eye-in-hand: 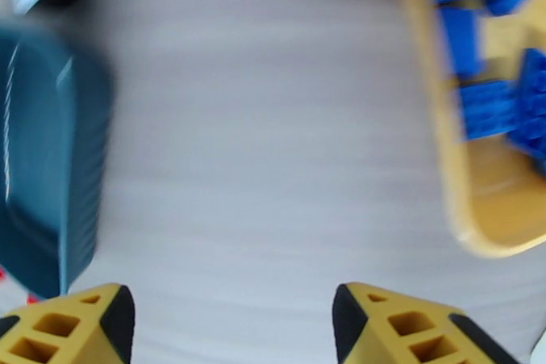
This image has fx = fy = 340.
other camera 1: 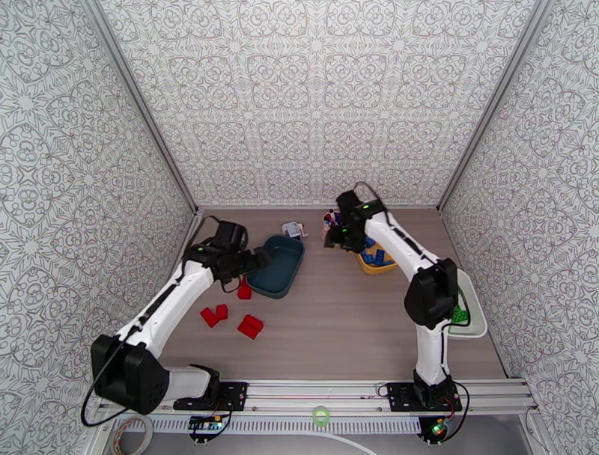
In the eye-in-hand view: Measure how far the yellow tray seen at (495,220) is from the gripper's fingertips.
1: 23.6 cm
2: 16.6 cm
2

